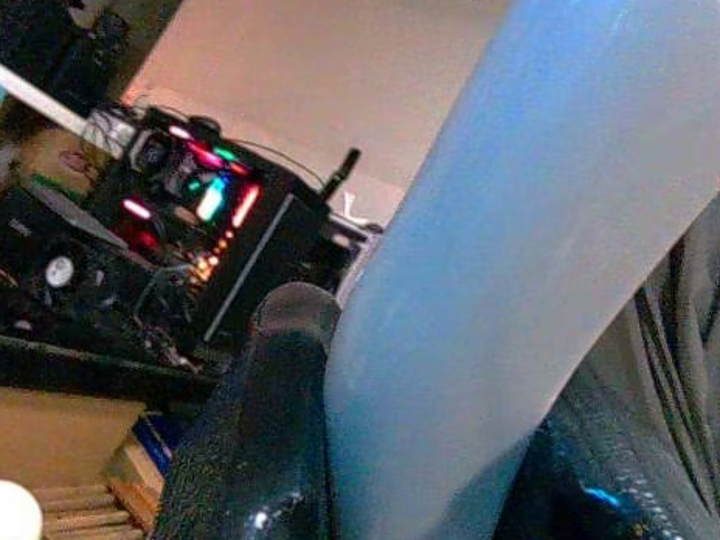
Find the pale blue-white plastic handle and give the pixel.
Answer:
(543, 247)

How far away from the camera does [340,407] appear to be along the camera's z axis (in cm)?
6.5

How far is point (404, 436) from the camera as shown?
0.07 metres

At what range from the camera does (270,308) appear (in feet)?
0.27

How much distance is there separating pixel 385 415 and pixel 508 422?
0.01 meters

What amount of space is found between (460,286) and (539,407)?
1.4 cm

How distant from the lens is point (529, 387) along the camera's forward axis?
6.2 centimetres

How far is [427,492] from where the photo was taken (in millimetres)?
70

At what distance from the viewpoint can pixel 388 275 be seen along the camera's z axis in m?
0.06

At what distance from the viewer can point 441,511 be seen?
7.0 centimetres

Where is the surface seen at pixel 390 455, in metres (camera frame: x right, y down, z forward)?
(0.003, 0.020, 0.069)

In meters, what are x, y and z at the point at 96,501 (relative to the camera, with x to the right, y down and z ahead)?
(-0.389, 0.343, 0.927)

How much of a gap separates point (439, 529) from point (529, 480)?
15mm

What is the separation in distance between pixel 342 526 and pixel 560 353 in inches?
1.20

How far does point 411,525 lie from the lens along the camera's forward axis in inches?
2.78
